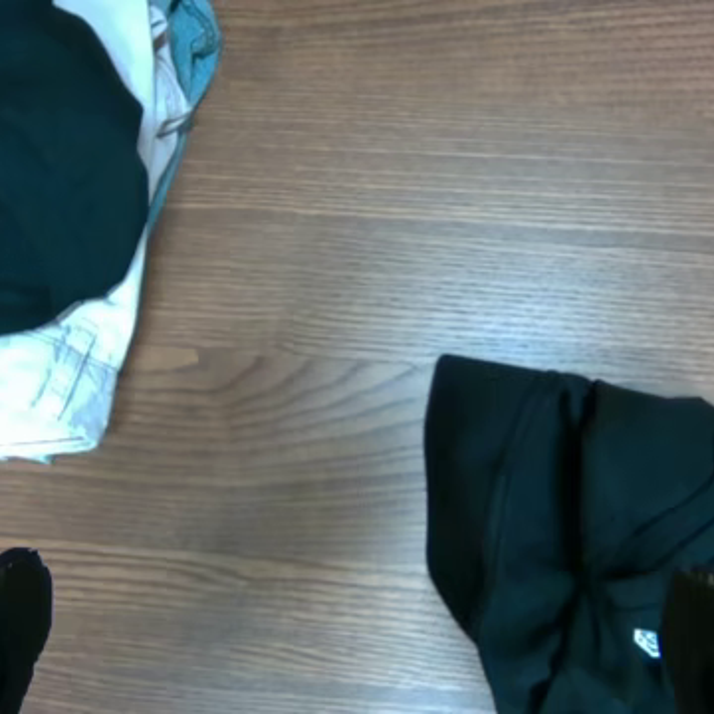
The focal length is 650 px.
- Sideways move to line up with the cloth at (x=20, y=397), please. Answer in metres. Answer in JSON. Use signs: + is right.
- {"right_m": -0.160}
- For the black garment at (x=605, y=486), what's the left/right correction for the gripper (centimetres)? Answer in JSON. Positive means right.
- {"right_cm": 13.0}
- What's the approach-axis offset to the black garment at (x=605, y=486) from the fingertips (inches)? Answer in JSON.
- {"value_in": 8.0}
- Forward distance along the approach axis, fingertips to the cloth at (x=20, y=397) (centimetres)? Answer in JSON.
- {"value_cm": 19.5}
